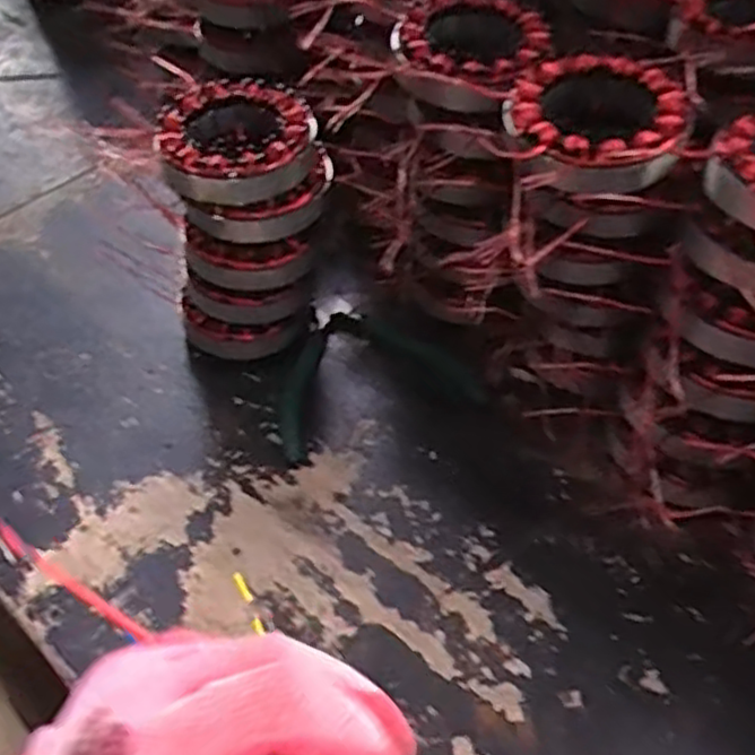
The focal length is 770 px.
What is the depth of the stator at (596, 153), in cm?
38.9
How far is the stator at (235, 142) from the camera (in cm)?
44.5
